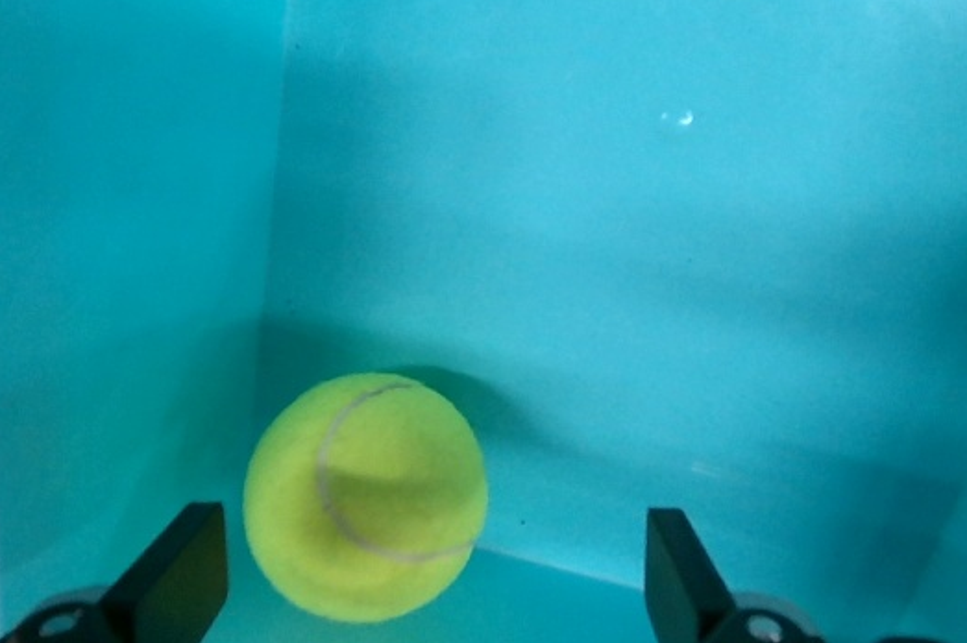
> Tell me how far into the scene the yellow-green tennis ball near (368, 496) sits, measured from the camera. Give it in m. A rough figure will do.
The yellow-green tennis ball near (368, 496) has a depth from the camera of 0.17 meters.
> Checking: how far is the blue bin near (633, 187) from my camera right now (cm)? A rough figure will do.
The z-distance from the camera to the blue bin near (633, 187) is 19 centimeters.
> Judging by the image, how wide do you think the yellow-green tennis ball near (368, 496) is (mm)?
A grasp on the yellow-green tennis ball near (368, 496) requires a jaw opening of about 62 millimeters.
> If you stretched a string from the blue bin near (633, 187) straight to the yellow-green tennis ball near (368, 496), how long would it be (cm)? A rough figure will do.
distance from the blue bin near (633, 187) to the yellow-green tennis ball near (368, 496) is roughly 10 centimeters
